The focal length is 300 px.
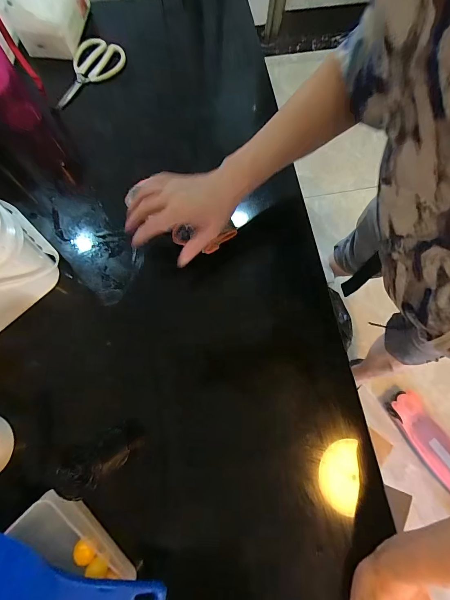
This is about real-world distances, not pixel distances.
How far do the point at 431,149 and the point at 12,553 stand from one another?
551mm

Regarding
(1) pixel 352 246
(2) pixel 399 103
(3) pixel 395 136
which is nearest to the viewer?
(2) pixel 399 103

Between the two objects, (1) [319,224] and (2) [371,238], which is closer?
(2) [371,238]

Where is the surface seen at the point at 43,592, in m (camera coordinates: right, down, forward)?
(-0.188, 0.302, 0.314)

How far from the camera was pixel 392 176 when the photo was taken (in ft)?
0.935

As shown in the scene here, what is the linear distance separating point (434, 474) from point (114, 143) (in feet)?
4.832

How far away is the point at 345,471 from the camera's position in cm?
190.7

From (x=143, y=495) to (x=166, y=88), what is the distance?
34.40 inches

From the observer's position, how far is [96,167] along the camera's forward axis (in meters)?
0.678

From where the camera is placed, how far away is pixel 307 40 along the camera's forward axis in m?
1.763

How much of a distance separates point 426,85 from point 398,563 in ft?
1.515

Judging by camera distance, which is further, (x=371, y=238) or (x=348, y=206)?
(x=348, y=206)

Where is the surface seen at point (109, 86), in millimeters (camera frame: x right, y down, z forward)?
(-225, -416, 590)

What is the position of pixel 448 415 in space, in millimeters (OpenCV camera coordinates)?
(850, 440, 1153)

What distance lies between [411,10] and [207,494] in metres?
0.791

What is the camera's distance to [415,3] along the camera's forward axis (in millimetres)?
191

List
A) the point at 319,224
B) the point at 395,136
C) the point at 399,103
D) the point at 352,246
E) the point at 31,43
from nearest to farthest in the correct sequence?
the point at 399,103, the point at 395,136, the point at 31,43, the point at 352,246, the point at 319,224

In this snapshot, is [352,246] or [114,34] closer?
[114,34]

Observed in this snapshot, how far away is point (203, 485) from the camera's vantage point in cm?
67.5

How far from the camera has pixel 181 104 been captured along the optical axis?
26.54 inches

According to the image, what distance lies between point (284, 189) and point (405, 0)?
312mm

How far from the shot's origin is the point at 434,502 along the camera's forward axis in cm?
108.0

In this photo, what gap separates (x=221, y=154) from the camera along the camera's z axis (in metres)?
0.744
